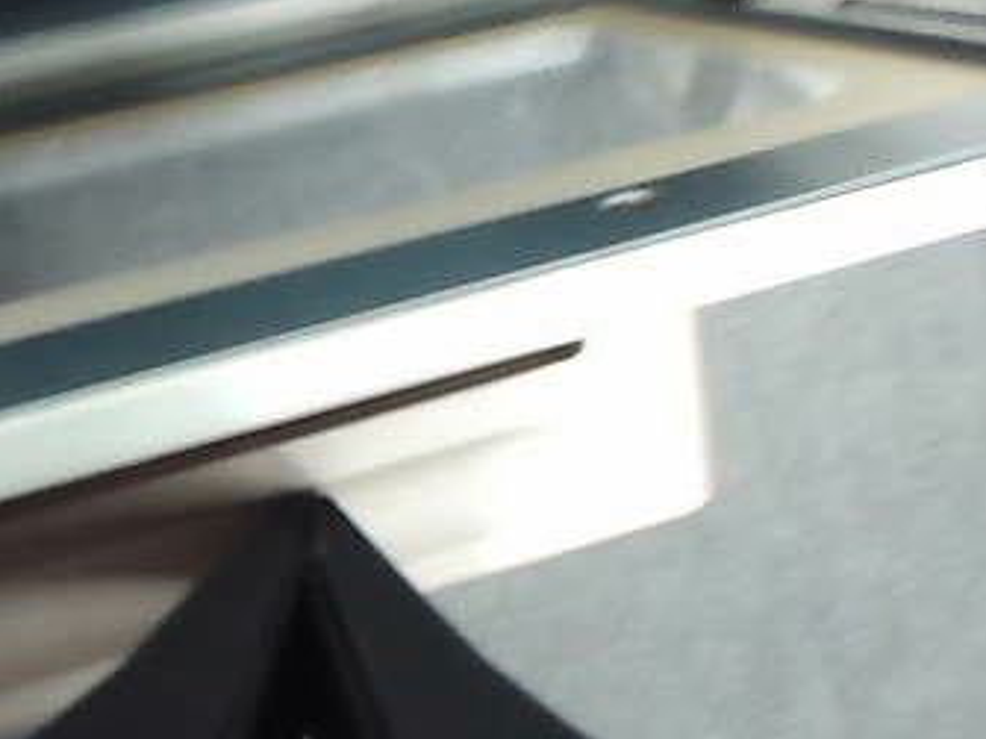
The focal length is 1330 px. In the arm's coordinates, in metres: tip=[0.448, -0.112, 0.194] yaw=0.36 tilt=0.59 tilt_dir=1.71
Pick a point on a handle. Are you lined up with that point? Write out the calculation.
Handle: at (77, 628)
Spot straight below the gripper: (192, 574)
Offset right in the image: about -0.022 m
Offset up in the image: about -0.005 m
Image right, in the arm's axes = (cos(yaw), sin(yaw)) = (cos(0.36), sin(0.36)) = (0.936, 0.352)
Image up, in the arm's axes = (-sin(yaw), cos(yaw)) = (-0.352, 0.936)
Move = offset right * image right + offset up * image up = -0.022 * (0.936, 0.352) + (-0.005) * (-0.352, 0.936) = (-0.019, -0.012) m
Target = tip + move = (0.448, -0.112) + (-0.019, -0.012) = (0.429, -0.124) m
Distance to move = sqrt((-0.019)^2 + (-0.012)^2) = 0.022 m
Lined up (within 0.02 m)? 0.022 >= 0.02, so no
